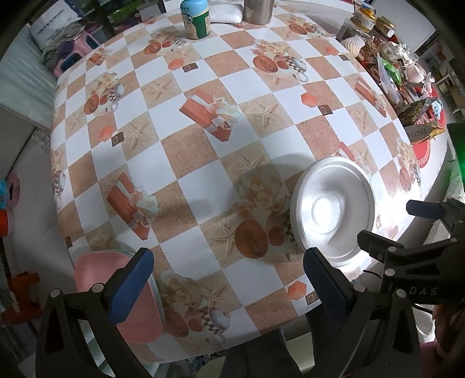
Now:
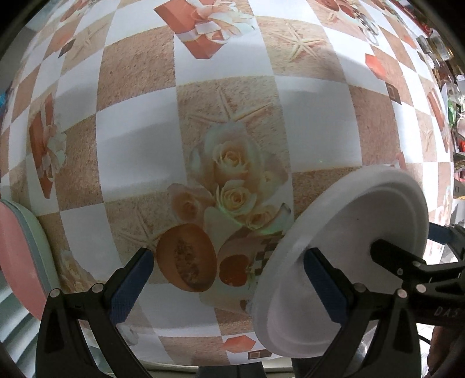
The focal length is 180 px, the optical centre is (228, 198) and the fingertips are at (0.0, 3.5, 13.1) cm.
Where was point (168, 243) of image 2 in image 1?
[240, 233]
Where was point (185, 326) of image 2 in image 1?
[260, 288]
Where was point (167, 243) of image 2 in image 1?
[239, 233]
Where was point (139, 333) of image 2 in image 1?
[231, 312]
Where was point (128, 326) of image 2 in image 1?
[221, 309]
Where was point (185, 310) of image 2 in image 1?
[257, 274]
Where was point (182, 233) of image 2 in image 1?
[245, 225]
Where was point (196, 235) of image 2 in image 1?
[251, 223]
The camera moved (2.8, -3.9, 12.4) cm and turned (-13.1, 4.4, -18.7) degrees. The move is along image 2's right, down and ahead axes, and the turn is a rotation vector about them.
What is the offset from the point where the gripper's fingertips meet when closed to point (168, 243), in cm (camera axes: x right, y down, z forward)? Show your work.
In image 1: (240, 233)
Lens distortion: small
With the camera's turn undone = (240, 233) rotated by (13.1, -4.4, 18.7) degrees = (221, 192)
Parallax in x = 221 - 168 = 53 px
Pixels from centre = 221 - 228 = -7 px
Depth = (focal length × move right - pixels from centre × move ahead) / parallax = (180 × 2.8 - (-7) × 12.4) / 53 = (504 - (-86.8)) / 53 = 590.8 / 53 = 11.1 cm
Right of the camera ≈ -4.0 cm
Down from the camera ≈ 3.0 cm
From the fingertips = (right, down, depth) - fingertips = (-4.0, 3.0, 11.1) - (0.0, 3.5, 13.1) = (-4.0, -0.5, -2.0) cm
Between the fingers? maybe
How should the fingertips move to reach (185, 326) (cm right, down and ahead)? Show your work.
In image 1: (260, 288)
Lens distortion: too large to triangulate
Estimated depth ≈ 12.5 cm
Right of the camera ≈ -3.8 cm
Down from the camera ≈ 11.2 cm
From the fingertips = (right, down, depth) - fingertips = (-3.8, 11.2, 12.5) - (0.0, 3.5, 13.1) = (-3.8, 7.7, -0.6) cm
Between the fingers? no
